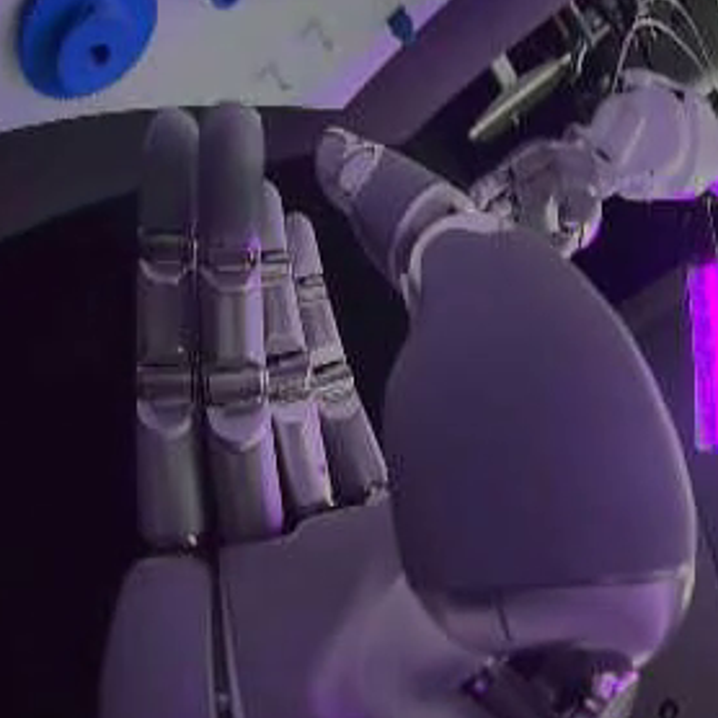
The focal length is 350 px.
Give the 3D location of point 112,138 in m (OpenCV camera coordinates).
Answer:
(-0.166, -0.108, 0.178)

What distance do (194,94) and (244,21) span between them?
54 mm

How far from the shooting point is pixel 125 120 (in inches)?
6.88

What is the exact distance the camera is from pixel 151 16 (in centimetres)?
10.2

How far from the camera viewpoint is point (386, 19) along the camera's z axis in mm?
242

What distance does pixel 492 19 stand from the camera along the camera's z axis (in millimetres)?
359

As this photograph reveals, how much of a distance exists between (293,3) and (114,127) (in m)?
0.131

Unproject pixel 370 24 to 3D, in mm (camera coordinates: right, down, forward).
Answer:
(5, -225, 238)

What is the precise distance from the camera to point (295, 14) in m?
0.179

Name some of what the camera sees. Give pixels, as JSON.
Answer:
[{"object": "gear", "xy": [83, 19]}]

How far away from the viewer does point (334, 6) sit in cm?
19.3

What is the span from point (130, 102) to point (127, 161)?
0.065 metres

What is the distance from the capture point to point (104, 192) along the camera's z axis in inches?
8.39

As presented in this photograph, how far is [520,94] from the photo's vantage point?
1.238 metres
